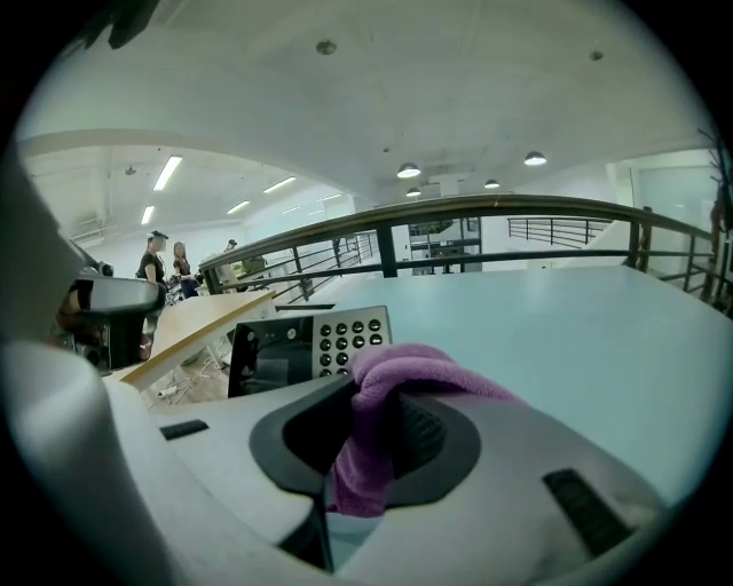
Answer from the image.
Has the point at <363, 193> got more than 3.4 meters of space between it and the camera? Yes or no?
Yes.

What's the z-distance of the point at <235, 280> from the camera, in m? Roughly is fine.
About 1.3 meters.

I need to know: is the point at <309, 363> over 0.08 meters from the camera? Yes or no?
Yes.

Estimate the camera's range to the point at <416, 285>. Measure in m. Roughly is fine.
0.5 meters.

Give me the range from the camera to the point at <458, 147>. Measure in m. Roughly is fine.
Around 3.0 meters.

